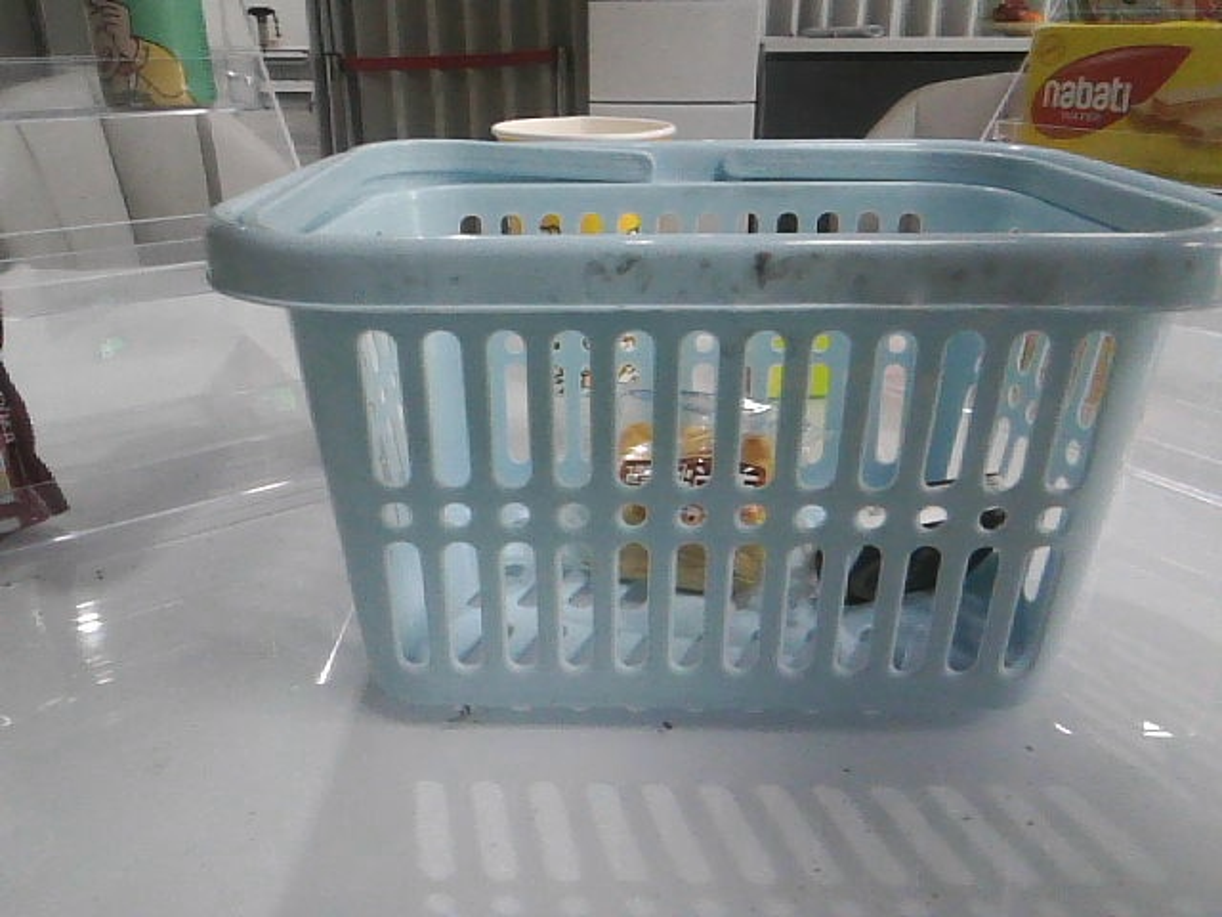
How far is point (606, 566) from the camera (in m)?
0.311
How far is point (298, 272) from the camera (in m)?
0.250
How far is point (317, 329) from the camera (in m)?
0.280
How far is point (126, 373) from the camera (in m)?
0.698
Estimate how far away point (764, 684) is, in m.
0.332
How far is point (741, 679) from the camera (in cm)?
33.1
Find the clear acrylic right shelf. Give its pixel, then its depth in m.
(1009, 127), 0.666 m
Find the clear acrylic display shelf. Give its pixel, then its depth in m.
(159, 392), 0.664 m
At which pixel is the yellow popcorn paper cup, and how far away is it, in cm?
(577, 128), 68.0 cm
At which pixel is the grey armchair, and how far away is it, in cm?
(963, 106), 162.8 cm
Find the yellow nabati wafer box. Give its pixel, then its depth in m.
(1138, 94), 0.591 m
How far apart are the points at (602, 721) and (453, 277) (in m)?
0.182
